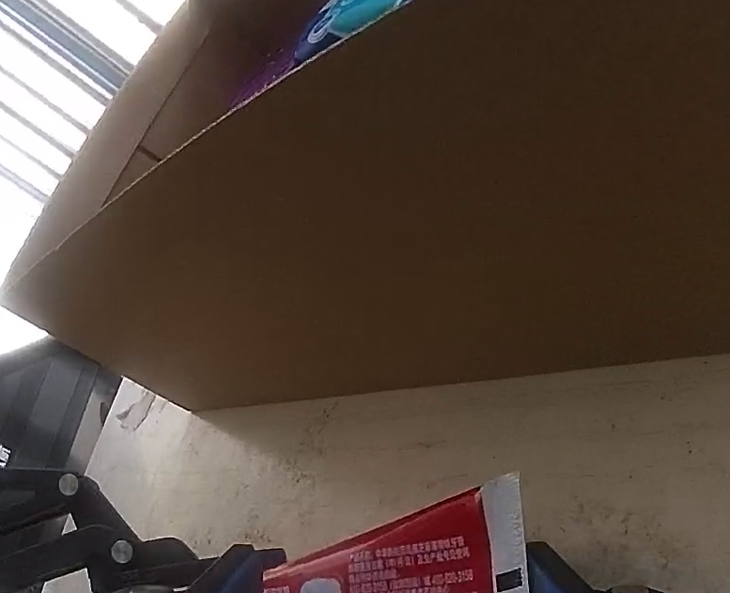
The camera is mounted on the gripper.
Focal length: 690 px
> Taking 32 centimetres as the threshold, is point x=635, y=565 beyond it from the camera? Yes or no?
no
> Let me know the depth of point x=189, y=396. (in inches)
12.8 inches
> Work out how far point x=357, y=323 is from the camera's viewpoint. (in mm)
203 millimetres
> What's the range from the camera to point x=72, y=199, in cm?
34.1 centimetres
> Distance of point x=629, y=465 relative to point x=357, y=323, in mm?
88 millimetres
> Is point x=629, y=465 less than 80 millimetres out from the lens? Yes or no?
no
